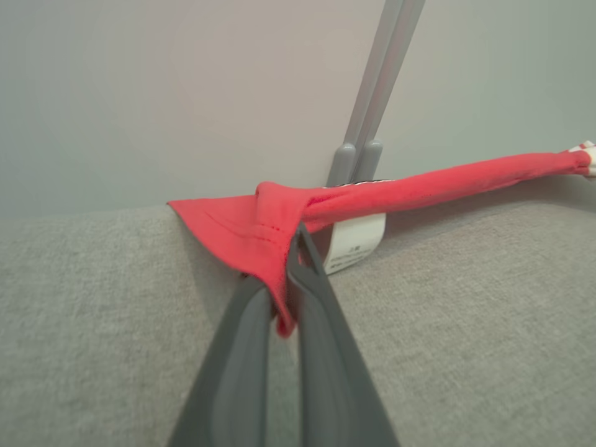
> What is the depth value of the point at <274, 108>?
roughly 44.1 cm
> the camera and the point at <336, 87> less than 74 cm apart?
yes
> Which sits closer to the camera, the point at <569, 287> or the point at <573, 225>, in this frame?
the point at <569, 287>
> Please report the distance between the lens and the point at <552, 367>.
roughly 12.4 cm
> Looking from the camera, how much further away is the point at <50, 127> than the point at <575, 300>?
roughly 18.7 cm
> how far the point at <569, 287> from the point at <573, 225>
roughly 8.8 cm
